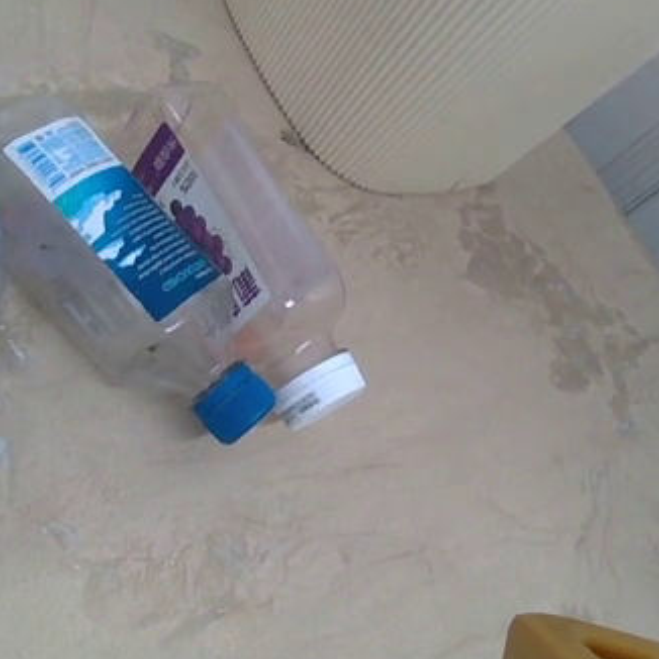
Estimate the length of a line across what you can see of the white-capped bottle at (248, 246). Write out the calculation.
Physical size ≈ 15.8 cm
Edges: (158, 90), (340, 405)
Size in the image = √((340 − 158)² + (405 − 90)²) = 364 px
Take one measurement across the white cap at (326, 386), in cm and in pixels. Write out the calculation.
Physical size ≈ 3.8 cm
Edges: (279, 417), (356, 368)
Size in the image = √((356 − 279)² + (417 − 368)²) = 91 px
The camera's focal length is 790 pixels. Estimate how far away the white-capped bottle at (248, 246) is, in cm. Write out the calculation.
Distance = focal length × physical size / size in the image = 790 × 15.8 / 364 = 34.3 cm
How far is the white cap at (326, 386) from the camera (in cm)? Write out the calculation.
Distance = focal length × physical size / size in the image = 790 × 3.8 / 91 = 33.0 cm
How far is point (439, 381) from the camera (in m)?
0.440
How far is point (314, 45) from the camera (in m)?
0.442
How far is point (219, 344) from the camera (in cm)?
31.9
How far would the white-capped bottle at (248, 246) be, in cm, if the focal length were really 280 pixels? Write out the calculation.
Distance = focal length × physical size / size in the image = 280 × 15.8 / 364 = 12.2 cm
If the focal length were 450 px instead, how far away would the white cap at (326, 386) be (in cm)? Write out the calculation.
Distance = focal length × physical size / size in the image = 450 × 3.8 / 91 = 18.8 cm
